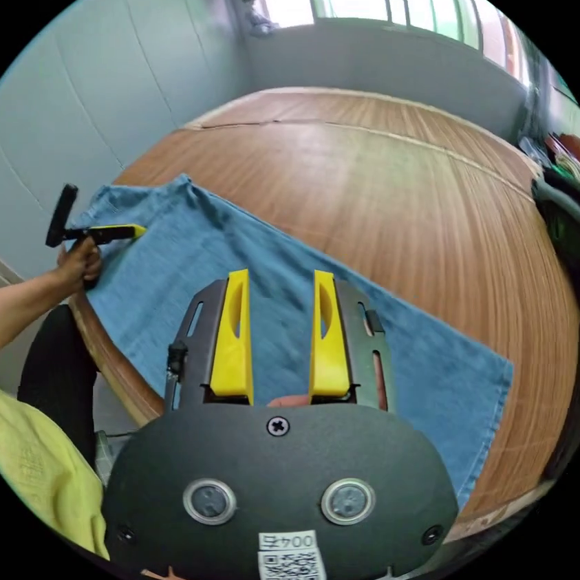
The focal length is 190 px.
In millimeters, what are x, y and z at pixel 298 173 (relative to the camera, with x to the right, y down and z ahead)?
(22, -274, 404)

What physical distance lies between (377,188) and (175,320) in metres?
0.466

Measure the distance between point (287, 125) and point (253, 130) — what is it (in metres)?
0.131

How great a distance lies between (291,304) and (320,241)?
119mm

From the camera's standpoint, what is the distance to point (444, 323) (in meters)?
0.230

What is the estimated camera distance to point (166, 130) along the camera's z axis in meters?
0.968

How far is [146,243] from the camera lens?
1.161ft

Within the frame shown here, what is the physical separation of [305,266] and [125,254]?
417 mm

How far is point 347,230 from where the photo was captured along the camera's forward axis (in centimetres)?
31.7

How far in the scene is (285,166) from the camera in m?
0.423

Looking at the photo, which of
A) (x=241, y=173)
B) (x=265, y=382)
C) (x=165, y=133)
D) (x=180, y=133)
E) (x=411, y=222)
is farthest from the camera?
(x=165, y=133)

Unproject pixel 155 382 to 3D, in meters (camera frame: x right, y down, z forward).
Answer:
(-0.201, 0.142, 0.228)

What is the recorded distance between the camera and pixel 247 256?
307mm

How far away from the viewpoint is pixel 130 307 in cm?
28.4

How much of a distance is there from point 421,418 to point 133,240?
0.648 m

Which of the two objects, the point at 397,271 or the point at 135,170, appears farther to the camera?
the point at 135,170

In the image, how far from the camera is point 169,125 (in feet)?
3.151

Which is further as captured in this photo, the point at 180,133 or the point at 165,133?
the point at 165,133

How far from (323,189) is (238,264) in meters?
0.240

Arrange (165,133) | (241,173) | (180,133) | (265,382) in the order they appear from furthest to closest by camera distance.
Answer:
(165,133) > (180,133) > (241,173) > (265,382)

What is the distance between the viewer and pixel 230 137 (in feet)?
1.807

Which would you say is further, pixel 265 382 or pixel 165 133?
pixel 165 133

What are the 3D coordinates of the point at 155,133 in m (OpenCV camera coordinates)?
(-0.995, -1.155, 0.903)
